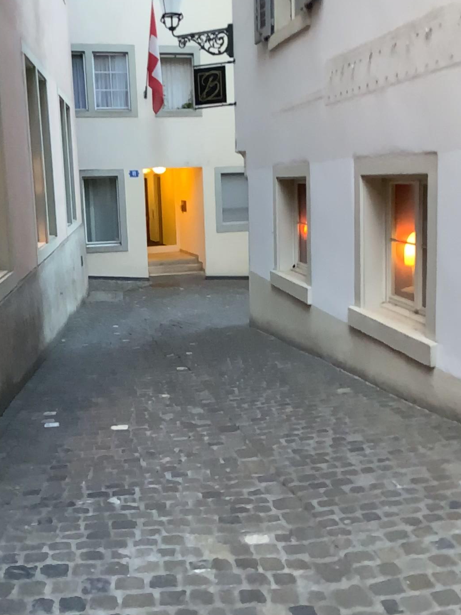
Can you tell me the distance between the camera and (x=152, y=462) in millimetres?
3739

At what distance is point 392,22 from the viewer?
4.52 meters

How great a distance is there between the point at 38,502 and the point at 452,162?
281 centimetres

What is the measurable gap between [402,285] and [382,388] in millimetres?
745

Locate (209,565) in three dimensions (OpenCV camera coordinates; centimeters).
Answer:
(-8, 91, 256)

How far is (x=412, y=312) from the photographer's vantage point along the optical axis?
475cm

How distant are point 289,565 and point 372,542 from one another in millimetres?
365

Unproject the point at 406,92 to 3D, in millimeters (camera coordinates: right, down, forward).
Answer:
(1146, -1405, 4565)

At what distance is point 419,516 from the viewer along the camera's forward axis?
9.62 ft

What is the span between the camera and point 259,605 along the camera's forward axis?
2.32m

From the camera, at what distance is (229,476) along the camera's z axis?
3517 mm

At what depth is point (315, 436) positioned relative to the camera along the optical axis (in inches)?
162

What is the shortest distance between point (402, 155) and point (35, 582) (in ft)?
11.5

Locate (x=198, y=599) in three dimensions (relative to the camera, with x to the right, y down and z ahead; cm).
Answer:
(-10, 94, 234)

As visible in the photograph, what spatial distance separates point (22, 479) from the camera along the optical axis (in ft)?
11.3

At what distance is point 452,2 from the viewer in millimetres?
3834
